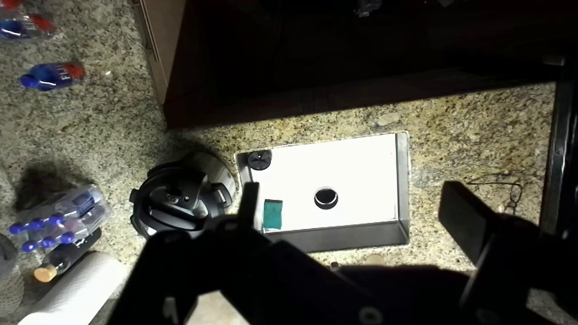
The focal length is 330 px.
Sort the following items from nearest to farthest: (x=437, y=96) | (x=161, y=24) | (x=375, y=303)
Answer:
(x=375, y=303), (x=437, y=96), (x=161, y=24)

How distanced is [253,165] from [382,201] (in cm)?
48.8

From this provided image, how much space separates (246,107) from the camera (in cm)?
119.6

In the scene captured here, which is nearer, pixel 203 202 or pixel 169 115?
pixel 203 202

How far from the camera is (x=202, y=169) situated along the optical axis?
869mm

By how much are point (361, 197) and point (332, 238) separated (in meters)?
0.184

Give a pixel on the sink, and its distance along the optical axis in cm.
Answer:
(402,180), 110.1 cm

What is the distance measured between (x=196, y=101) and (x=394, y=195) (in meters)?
0.859

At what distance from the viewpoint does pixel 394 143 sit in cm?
113.1

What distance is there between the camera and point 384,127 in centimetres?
96.7

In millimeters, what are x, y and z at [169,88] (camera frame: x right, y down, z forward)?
(-398, -244, 1085)

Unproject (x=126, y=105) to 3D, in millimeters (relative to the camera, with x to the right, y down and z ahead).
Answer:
(-486, -169, 976)

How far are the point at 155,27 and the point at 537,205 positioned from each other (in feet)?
4.317

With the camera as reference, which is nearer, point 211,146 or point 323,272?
point 323,272

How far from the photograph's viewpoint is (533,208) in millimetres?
1041

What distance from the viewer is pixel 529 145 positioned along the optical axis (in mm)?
974

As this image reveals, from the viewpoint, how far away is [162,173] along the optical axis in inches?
32.47

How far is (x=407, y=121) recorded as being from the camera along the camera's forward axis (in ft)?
3.141
